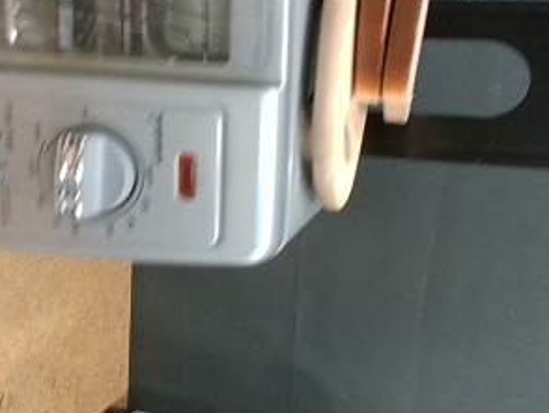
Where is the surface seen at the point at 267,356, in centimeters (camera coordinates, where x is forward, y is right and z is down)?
(61.3, -0.7, 15.9)

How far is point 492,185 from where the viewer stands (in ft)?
1.680

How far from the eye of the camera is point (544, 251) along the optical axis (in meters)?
0.507

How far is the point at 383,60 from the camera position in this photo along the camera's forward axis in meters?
0.268

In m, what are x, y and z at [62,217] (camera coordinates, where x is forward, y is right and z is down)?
(0.241, -0.088, 0.005)

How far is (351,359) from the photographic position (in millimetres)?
584

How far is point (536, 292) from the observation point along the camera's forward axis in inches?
20.27

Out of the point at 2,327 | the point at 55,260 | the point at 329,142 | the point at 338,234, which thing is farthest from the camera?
the point at 338,234

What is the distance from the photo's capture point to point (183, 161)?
0.234 metres

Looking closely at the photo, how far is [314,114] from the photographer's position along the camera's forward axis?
0.821ft

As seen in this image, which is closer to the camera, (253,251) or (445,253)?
(253,251)

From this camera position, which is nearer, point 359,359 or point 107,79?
point 107,79

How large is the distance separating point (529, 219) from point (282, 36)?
36.3 centimetres

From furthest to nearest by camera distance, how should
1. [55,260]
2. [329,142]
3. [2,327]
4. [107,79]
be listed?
1. [55,260]
2. [2,327]
3. [329,142]
4. [107,79]

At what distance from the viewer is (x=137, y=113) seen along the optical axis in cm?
23.2

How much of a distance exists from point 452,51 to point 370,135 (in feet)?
0.702

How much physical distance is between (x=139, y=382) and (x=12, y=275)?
26.3cm

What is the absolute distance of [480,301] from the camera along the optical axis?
53.1cm

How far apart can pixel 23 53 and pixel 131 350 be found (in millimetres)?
484

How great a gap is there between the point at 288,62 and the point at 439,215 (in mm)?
334

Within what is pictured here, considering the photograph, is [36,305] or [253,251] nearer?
[253,251]

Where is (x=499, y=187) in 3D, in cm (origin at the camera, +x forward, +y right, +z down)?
(51.0, 20.2, -1.7)

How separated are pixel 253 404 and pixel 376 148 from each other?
0.385 meters
